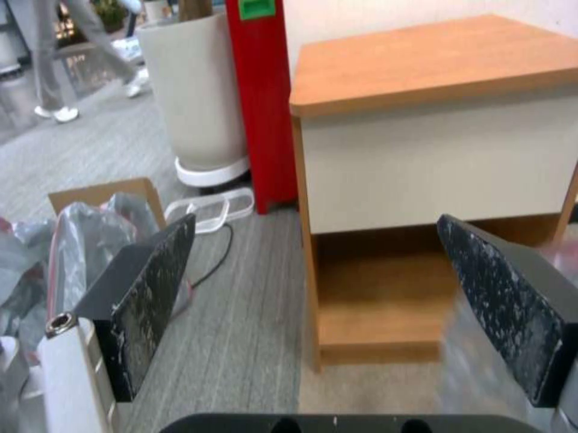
Q1. Say how far the desk located at x=433, y=67 is from the red bin located at x=262, y=102.
A1. 57.8 centimeters.

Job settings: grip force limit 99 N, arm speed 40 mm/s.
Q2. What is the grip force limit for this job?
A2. 99 N

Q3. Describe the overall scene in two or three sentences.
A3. A gripper with dark, textured fingers is held up in an indoor space with grey flooring. Ahead is a wood-topped cabinet with a pale front panel and an open compartment, next to a tall red object and a large white pot. Clear plastic bags and a cardboard box sit on the left, and a person's legs are visible in the background.

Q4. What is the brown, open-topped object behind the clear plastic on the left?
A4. A cardboard box

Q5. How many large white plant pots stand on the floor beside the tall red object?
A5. One

